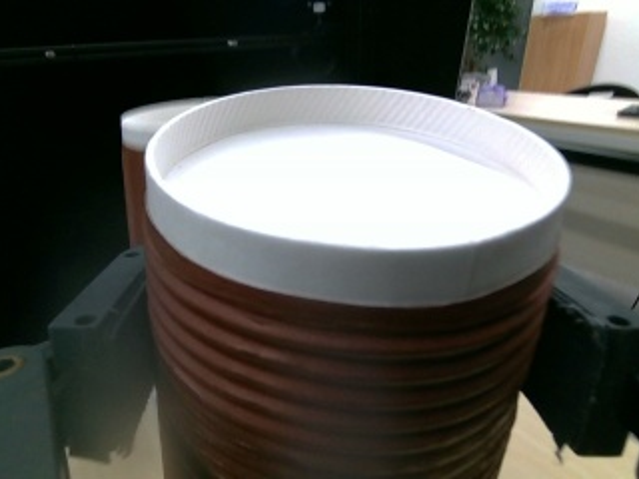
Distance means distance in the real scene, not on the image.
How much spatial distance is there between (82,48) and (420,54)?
3.271 ft

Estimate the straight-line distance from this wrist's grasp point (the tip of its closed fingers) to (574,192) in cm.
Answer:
162.4

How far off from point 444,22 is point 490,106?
51.3cm

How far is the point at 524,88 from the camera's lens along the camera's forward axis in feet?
13.416

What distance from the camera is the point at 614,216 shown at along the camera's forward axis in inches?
56.00

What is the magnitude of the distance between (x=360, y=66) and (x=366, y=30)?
0.117m

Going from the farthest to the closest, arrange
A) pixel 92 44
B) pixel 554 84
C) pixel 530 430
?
pixel 554 84
pixel 92 44
pixel 530 430

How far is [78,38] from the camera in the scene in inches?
43.02

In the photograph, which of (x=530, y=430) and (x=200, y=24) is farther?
(x=200, y=24)

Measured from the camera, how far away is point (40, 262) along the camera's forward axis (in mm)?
1185

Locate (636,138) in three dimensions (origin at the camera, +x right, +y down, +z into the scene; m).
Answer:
(0.861, -0.276, 1.248)

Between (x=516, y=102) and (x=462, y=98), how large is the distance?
206mm

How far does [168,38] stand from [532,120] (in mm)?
1190

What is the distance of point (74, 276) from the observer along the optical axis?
1254 mm

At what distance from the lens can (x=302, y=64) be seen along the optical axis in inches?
57.78

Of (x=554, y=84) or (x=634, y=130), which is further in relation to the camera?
(x=554, y=84)

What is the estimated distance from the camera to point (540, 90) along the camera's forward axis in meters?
3.966

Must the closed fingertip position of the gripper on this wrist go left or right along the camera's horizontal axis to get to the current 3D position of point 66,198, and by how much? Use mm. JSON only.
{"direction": "left", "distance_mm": 714}

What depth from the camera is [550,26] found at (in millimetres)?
3784

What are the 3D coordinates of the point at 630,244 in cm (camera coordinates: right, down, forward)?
(95.8, 1.6, 141.3)

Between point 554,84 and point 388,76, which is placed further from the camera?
point 554,84

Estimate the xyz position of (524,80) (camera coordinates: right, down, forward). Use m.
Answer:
(1.846, -1.442, 4.072)

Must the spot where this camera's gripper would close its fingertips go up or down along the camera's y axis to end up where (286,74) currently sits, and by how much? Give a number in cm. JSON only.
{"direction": "up", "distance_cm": 55.9}

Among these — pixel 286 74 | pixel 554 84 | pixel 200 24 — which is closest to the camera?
pixel 200 24

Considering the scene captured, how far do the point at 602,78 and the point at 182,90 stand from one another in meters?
3.741

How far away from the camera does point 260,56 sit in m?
1.369

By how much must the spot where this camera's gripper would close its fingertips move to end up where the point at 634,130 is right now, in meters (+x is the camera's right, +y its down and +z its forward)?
(0.883, -0.316, 1.176)
